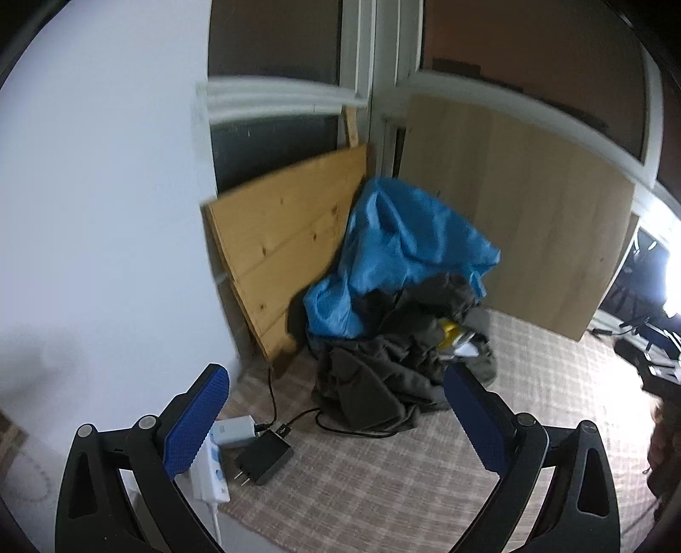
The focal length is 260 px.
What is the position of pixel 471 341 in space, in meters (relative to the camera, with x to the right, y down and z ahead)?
(0.205, 0.086, 0.359)

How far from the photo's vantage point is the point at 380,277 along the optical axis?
1.320 ft

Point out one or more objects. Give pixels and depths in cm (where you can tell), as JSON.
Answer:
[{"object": "dark grey garment", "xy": [383, 374], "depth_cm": 29.8}, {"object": "black adapter", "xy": [264, 455], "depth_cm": 22.4}, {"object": "white power strip", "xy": [213, 472]}, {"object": "large plywood panel", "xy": [524, 213], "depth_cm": 37.7}, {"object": "pine board", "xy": [281, 243], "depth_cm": 30.9}, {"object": "crumpled blue sheet", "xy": [400, 238], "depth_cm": 44.2}]

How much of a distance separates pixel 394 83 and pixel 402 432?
0.589m

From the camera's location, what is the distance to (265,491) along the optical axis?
0.213 meters

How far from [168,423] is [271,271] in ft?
0.834

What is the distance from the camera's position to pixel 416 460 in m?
0.249

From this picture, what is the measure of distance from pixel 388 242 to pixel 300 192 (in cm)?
18.1

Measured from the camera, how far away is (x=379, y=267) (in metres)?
0.407

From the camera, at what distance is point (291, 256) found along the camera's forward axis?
0.334 m

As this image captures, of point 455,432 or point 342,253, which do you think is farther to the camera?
point 342,253

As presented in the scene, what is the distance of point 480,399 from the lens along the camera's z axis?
74mm

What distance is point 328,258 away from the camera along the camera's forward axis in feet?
1.370

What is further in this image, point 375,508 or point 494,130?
point 494,130

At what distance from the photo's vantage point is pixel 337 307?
0.358m

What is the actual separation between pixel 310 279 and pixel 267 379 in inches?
6.21

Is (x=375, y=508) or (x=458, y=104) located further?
(x=458, y=104)

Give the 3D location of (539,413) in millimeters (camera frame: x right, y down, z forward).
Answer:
(327, 208, 291)
